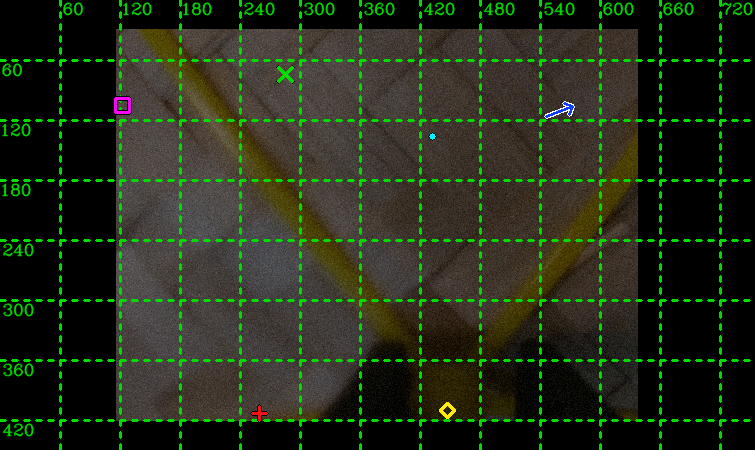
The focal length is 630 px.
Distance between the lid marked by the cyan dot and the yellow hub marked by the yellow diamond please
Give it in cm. Roughly 4.8 centimeters.
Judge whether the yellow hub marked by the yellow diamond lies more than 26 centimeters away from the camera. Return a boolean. False
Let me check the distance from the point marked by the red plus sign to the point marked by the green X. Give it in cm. Roughly 7.2 centimeters.
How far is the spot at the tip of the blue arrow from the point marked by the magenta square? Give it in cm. Roughly 8.1 centimeters.
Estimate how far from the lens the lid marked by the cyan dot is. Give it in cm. Roughly 11.2 centimeters.
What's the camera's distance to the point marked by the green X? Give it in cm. Roughly 11.3 centimeters.
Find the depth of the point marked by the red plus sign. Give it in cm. Roughly 13.9 centimeters.
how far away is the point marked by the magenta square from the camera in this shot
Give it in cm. Roughly 12.1 centimeters.
